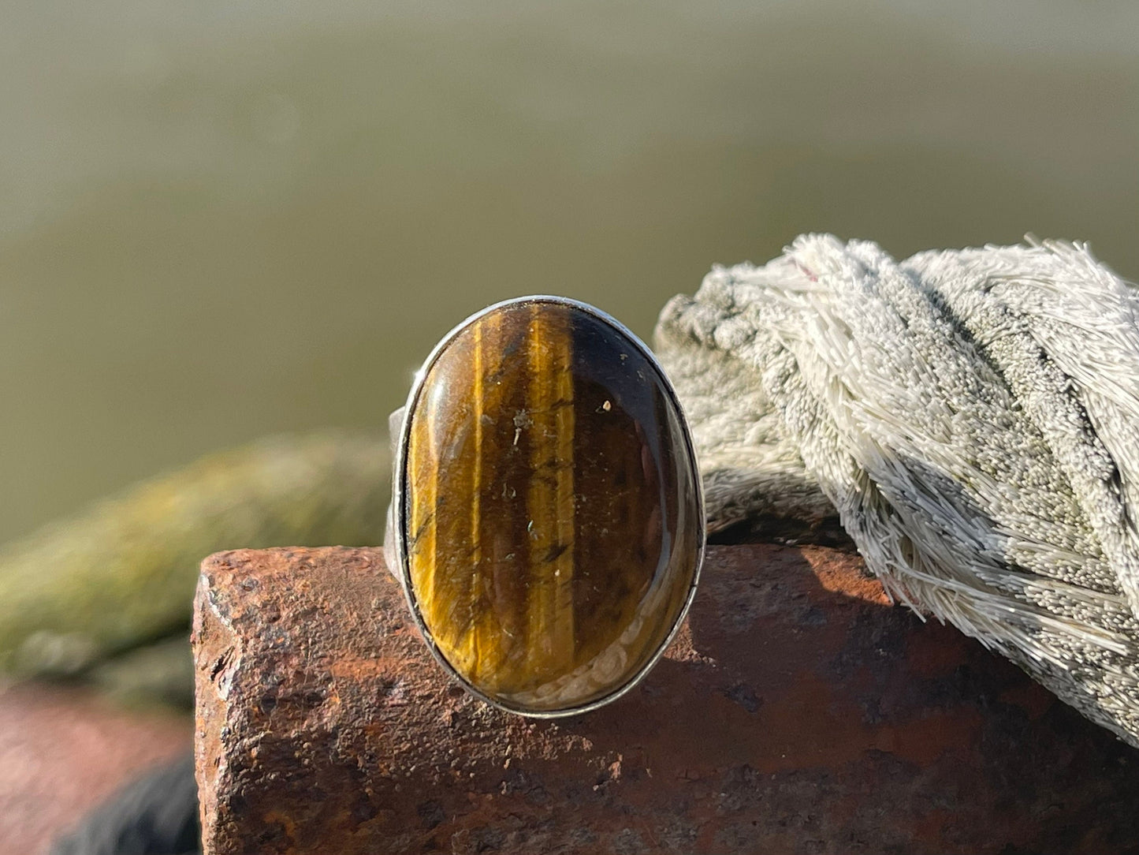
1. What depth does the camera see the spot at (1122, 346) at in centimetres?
10.2 cm.
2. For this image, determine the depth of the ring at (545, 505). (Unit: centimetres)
9.7 cm.
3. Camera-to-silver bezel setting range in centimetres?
10.1 cm.
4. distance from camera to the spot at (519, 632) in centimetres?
9.8 cm.
